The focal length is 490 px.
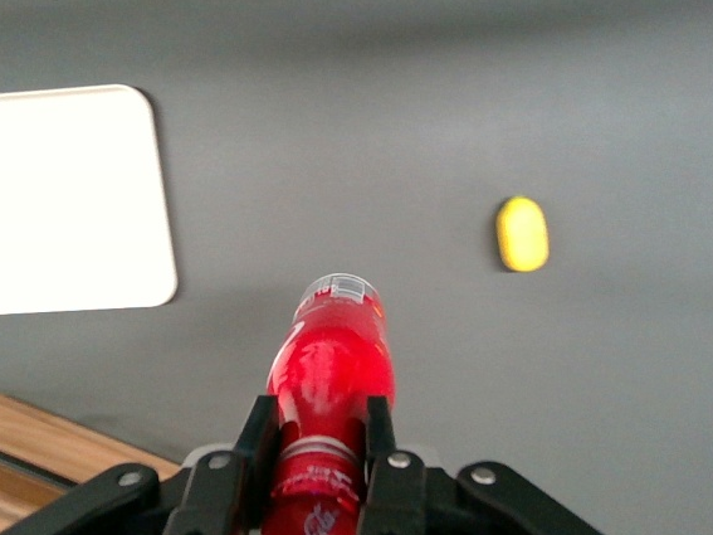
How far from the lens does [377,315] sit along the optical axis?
250 mm

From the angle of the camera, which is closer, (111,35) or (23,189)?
(111,35)

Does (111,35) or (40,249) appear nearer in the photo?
(111,35)

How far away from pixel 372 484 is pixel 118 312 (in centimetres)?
59.3

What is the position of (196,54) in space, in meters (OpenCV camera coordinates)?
(-0.182, -0.243, 0.541)

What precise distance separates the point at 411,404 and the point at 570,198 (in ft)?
1.06

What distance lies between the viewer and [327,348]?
179 mm

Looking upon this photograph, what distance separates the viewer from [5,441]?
0.57m

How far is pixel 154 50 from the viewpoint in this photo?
0.54 meters

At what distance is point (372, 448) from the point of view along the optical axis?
118mm

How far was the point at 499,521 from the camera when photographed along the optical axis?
92mm

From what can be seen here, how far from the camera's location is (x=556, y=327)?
0.62m

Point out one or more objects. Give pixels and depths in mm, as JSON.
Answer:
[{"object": "coke bottle", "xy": [331, 364], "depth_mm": 171}]

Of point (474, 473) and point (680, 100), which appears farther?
point (680, 100)

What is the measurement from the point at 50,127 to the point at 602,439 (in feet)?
2.62

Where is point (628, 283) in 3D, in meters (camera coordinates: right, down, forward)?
(0.335, 0.020, 0.603)

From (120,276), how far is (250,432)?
1.781 ft

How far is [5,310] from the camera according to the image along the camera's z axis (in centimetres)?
60.7
